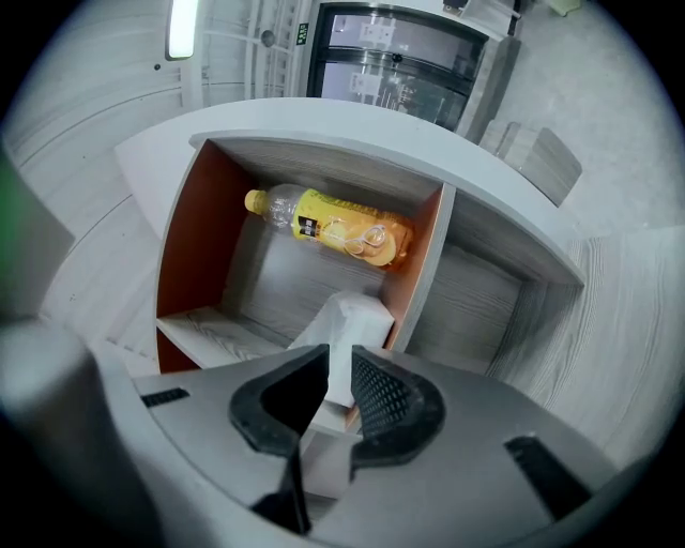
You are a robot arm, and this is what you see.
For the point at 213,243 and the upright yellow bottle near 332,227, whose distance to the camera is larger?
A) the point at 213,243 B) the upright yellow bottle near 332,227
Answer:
A
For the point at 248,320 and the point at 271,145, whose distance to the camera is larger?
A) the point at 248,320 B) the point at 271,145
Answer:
A
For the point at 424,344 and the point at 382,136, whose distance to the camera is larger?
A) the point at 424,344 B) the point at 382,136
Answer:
A
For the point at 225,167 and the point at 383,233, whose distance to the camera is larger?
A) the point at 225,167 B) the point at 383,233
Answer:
A
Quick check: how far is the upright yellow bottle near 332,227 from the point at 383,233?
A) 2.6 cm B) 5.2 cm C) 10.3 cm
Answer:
B
